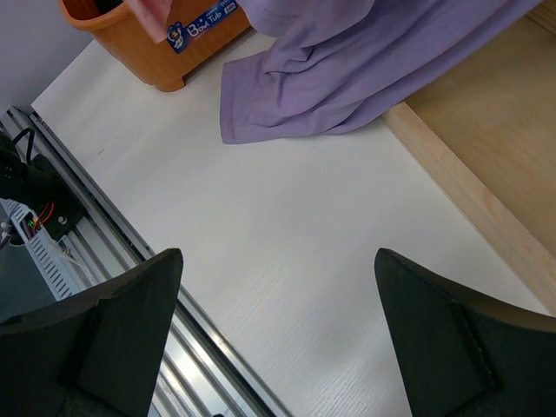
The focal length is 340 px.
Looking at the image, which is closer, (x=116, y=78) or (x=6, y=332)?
(x=6, y=332)

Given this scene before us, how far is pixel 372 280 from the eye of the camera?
379 millimetres

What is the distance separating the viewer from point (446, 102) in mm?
421

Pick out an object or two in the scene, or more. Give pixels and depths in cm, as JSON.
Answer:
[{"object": "table", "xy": [287, 208], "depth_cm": 44.3}]

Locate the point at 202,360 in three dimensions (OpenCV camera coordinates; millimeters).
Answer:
(-95, 178, 407)

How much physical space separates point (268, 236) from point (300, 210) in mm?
53

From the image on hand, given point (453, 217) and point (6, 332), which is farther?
point (453, 217)

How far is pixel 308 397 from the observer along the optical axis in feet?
1.17

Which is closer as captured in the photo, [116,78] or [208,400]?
[208,400]

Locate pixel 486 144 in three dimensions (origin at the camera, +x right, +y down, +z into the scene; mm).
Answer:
(237, -78, 388)

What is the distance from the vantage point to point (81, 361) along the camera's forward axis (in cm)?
7.5

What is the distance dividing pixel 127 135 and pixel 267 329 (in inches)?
16.56

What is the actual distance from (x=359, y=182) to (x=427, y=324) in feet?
1.12

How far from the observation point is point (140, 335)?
10.6cm

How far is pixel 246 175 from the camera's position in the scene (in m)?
0.48

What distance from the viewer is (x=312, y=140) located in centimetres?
46.8

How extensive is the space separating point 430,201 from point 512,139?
0.379ft

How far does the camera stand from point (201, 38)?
0.53 m
